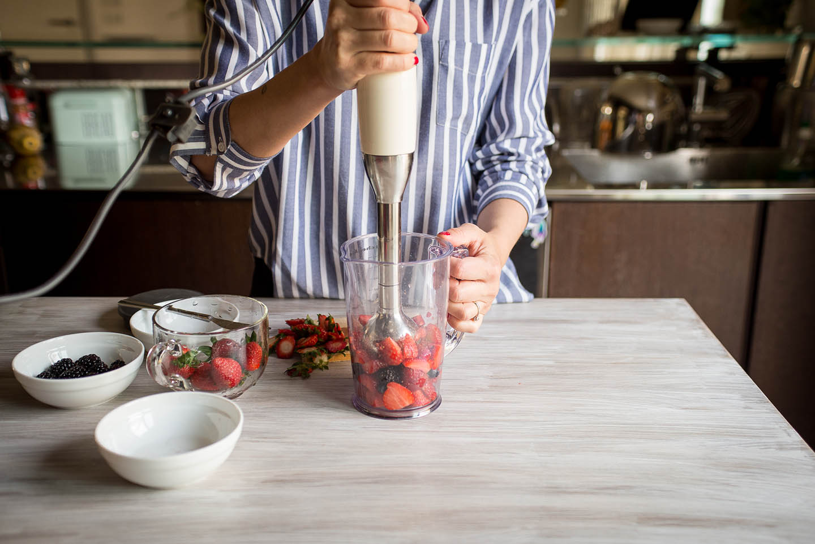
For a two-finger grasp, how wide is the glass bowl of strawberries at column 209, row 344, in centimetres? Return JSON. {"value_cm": 10.5}
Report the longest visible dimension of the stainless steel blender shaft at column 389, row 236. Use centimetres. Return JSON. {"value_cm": 18.4}
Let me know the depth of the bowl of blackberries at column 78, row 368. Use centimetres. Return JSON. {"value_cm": 101.4}
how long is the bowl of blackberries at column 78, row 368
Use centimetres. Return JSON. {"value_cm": 13.9}
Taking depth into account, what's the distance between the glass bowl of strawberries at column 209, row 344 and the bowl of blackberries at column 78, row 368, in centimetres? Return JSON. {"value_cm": 14.7}
